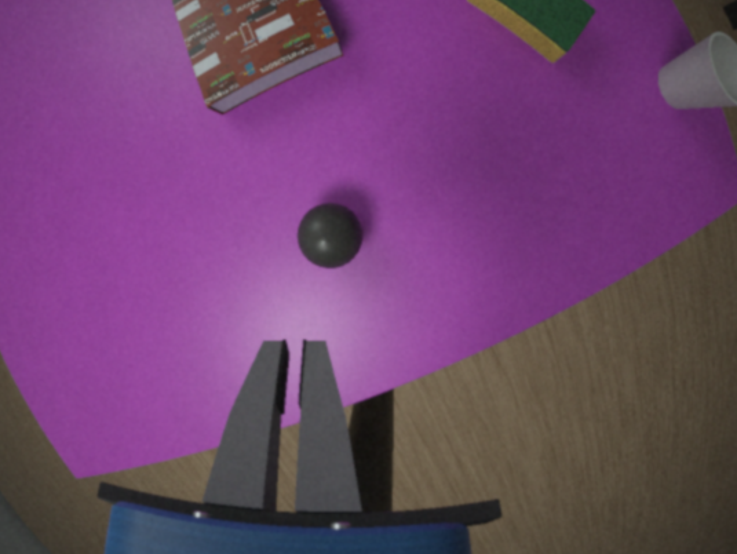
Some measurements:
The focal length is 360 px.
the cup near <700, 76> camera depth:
8.0 inches
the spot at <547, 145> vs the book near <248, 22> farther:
the spot at <547, 145>
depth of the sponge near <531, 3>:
9.5 inches
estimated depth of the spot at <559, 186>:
12.3 inches
